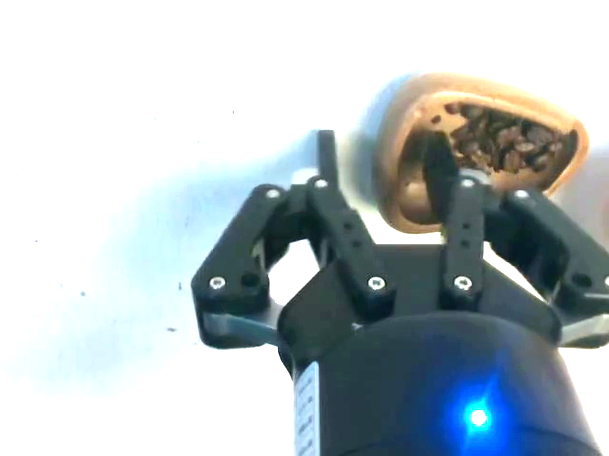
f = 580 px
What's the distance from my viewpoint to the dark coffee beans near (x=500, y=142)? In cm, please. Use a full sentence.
Looking through the camera, the dark coffee beans near (x=500, y=142) is about 25.9 centimeters away.
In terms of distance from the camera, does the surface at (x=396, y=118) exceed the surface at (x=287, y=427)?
No
